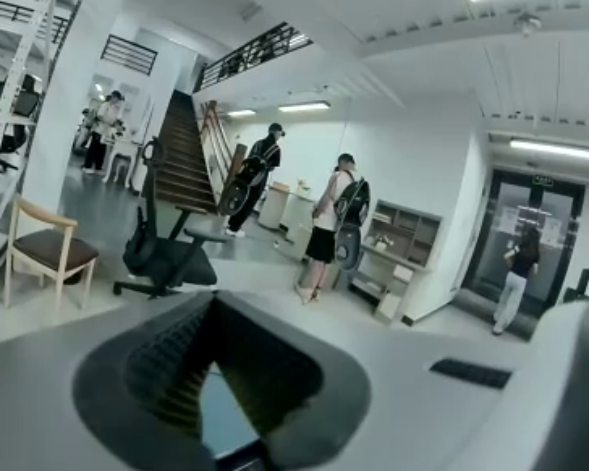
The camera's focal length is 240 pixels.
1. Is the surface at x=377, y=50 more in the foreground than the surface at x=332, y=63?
yes
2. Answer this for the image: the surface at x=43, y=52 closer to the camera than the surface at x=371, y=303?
yes
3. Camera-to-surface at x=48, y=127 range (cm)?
81 cm
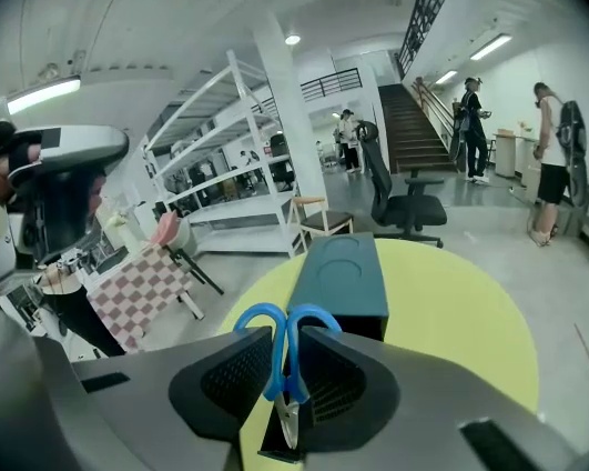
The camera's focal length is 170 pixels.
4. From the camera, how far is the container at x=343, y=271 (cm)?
28 cm
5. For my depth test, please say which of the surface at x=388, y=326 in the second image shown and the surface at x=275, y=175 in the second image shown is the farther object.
the surface at x=275, y=175 in the second image shown
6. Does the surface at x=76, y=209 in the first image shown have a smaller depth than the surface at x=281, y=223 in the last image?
no
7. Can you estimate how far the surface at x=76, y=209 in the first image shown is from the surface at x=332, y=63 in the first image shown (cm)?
350 cm
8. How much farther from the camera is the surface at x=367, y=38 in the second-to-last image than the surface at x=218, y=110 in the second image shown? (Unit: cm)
46 cm
